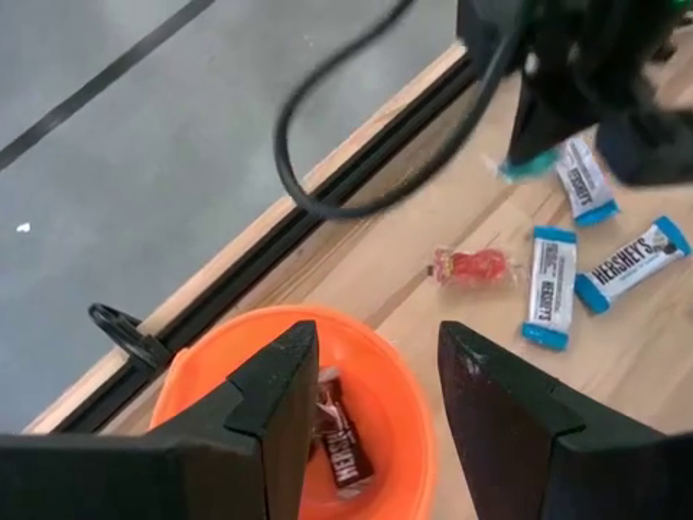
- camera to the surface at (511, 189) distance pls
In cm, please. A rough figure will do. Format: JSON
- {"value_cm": 39}
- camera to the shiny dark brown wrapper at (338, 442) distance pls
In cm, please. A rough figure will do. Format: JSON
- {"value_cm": 26}
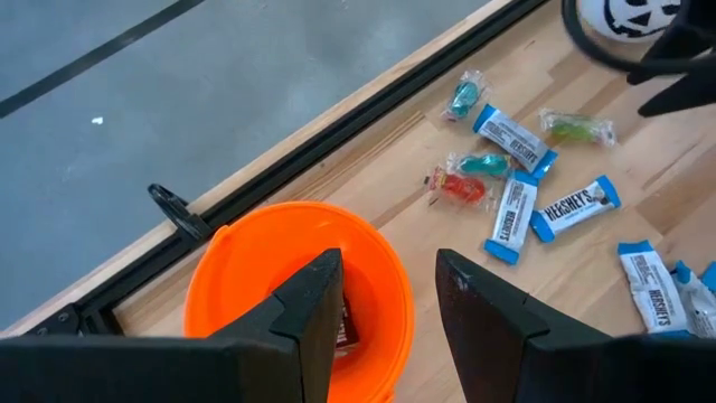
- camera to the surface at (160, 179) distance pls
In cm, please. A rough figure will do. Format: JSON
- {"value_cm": 133}
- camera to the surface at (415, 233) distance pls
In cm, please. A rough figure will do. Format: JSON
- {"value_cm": 36}
